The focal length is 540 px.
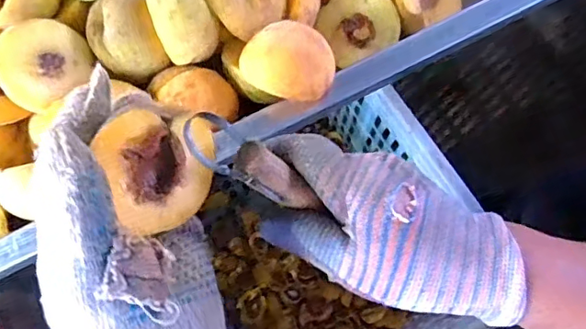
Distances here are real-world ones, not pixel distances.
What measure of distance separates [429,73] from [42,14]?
674 mm

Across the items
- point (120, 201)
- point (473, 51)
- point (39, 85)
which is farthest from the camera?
point (473, 51)

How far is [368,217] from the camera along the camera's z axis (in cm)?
25.6

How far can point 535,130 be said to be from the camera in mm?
927

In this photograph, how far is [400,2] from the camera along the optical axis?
42.0 centimetres

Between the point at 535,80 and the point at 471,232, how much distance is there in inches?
29.33

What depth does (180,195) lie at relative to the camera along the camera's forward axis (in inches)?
10.79

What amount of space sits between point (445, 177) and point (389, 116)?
3.62 inches

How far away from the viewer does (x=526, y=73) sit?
35.98 inches

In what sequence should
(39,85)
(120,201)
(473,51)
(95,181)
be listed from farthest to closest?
(473,51), (39,85), (120,201), (95,181)

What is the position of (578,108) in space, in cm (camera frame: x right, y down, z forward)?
(48.4, -9.4, 91.1)

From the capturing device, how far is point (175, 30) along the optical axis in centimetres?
37.1

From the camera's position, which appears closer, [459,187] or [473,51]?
[459,187]

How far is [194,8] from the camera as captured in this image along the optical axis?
37.2cm

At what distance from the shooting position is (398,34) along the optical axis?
0.424 meters

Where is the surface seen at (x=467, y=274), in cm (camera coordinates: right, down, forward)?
(8.4, 5.3, 25.8)

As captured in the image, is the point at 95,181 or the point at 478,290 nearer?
the point at 95,181

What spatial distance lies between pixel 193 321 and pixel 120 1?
0.764ft

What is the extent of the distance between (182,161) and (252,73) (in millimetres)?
124

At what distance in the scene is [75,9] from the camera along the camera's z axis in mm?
395

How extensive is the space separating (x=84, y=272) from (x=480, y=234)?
0.187 meters

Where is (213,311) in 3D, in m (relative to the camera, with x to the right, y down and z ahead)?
(-0.040, 0.074, 0.269)

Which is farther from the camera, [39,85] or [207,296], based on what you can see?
[39,85]
